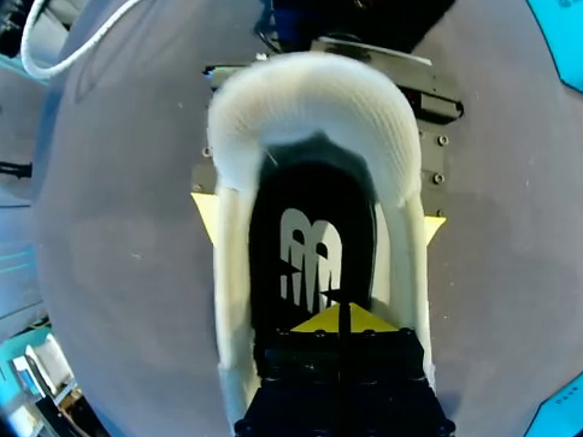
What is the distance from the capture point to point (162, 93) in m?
0.165

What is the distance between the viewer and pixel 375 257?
0.102 m

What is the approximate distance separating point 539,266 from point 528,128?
0.403 ft

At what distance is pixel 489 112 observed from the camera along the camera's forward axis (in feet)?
0.447

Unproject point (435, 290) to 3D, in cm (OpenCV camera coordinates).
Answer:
(9.6, 5.1, 14.8)

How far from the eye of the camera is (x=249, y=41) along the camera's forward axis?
0.155 m

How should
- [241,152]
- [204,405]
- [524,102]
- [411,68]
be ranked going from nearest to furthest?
[241,152] → [411,68] → [524,102] → [204,405]

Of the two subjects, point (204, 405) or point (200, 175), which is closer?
point (200, 175)

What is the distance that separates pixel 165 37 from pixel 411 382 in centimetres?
27.9

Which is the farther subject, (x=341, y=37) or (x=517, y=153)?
(x=517, y=153)

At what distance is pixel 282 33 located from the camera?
3.86 inches

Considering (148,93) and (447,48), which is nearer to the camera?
(447,48)

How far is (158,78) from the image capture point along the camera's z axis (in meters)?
0.165

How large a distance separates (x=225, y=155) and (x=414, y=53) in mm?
172

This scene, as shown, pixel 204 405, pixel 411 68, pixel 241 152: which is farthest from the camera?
pixel 204 405

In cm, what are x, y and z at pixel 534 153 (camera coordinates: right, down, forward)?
(19.6, -5.5, 13.2)

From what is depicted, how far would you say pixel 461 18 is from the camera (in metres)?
0.132

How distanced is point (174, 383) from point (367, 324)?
19.8cm

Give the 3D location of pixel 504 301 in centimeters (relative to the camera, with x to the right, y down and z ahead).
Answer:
(16.5, 7.0, 14.1)

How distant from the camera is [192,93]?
162 millimetres

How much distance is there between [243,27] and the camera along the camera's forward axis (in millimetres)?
155

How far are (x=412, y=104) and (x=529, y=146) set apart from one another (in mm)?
141

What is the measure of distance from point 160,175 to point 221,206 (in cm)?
12.8
